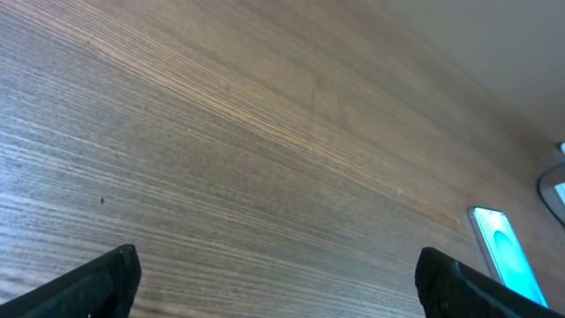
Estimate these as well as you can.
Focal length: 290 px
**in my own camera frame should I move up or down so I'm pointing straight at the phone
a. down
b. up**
a

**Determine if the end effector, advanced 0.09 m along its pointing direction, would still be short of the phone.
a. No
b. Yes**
b

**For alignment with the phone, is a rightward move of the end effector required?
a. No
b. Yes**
b

